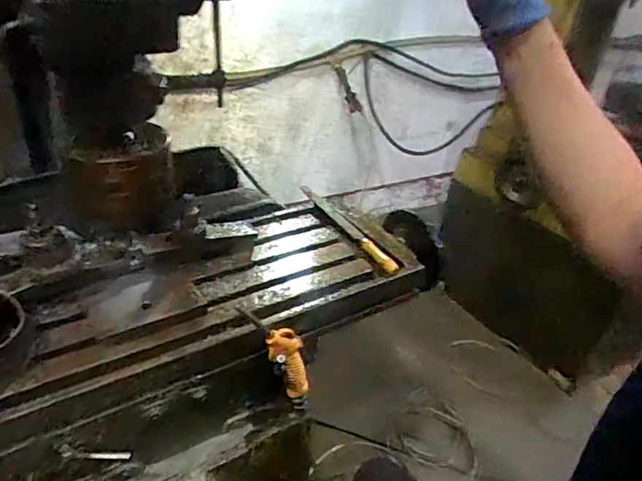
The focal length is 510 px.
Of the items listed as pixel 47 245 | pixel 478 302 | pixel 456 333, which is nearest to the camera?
pixel 47 245

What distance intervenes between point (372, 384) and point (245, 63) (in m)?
1.28

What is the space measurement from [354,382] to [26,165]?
4.184 ft

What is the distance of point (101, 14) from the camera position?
0.46 m

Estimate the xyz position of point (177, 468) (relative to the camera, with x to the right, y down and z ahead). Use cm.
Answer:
(-18.4, 29.3, 65.3)

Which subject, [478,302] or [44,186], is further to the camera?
[478,302]

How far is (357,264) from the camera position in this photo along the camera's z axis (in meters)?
0.77

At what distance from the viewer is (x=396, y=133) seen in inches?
97.32

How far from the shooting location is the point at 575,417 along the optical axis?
1.65 meters

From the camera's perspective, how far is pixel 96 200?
868mm

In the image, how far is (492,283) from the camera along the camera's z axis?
1.44m

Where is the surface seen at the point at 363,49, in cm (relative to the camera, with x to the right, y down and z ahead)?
(17.6, -78.8, 210.5)

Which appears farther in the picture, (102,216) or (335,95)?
(335,95)

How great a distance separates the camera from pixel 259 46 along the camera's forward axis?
2.03m

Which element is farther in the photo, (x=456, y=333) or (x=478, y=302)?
(x=456, y=333)

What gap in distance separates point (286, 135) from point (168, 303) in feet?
5.34

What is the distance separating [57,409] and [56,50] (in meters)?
0.36

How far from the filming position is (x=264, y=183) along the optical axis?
2.30m

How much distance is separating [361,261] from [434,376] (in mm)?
1248

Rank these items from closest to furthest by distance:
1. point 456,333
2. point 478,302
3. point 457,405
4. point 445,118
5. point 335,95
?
point 478,302 → point 457,405 → point 456,333 → point 335,95 → point 445,118

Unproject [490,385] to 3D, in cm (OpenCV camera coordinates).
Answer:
(62.8, 53.9, 188.7)

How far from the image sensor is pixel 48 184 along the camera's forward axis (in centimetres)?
83.1

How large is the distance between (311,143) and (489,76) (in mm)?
990
